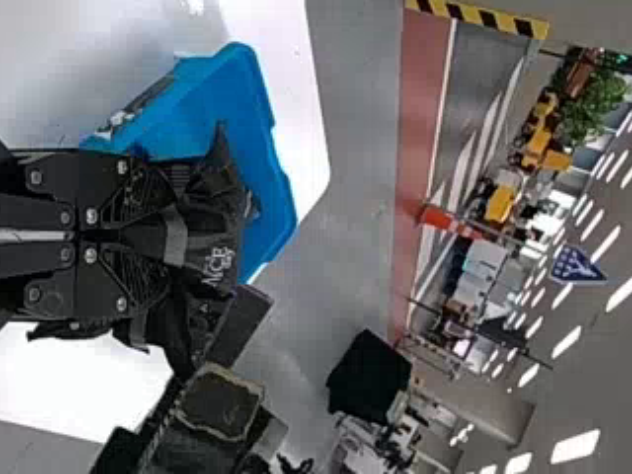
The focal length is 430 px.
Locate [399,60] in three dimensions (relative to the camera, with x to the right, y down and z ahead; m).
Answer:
(0.544, -1.150, 2.771)

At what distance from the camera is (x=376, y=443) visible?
5684mm

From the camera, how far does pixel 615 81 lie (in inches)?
344.03

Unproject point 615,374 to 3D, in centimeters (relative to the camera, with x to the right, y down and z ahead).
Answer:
(305.4, 140.5, 438.2)

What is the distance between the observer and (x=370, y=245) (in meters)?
3.875

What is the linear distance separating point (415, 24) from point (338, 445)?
540.3 centimetres

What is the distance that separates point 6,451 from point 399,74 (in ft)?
9.312

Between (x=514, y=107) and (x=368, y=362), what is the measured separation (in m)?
5.210

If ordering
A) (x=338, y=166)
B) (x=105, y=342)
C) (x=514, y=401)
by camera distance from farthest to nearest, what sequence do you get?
(x=514, y=401) → (x=338, y=166) → (x=105, y=342)

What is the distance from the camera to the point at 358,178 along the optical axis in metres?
3.070

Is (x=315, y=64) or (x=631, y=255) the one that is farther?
(x=631, y=255)

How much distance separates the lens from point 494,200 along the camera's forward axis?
7.844 meters

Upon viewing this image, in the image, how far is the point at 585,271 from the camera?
163.11 inches

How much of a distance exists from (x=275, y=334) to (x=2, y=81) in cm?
282.0

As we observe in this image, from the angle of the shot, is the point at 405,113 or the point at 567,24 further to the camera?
the point at 405,113

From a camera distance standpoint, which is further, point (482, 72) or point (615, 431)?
point (482, 72)

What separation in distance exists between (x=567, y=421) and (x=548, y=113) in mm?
6554

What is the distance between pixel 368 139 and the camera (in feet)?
9.534

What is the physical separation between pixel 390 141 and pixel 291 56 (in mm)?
2802

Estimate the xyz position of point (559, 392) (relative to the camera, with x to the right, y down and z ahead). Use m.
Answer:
(3.081, 1.964, 5.419)

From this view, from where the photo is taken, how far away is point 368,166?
10.221ft

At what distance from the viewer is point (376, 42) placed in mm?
2414

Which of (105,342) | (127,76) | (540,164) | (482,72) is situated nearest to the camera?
(127,76)
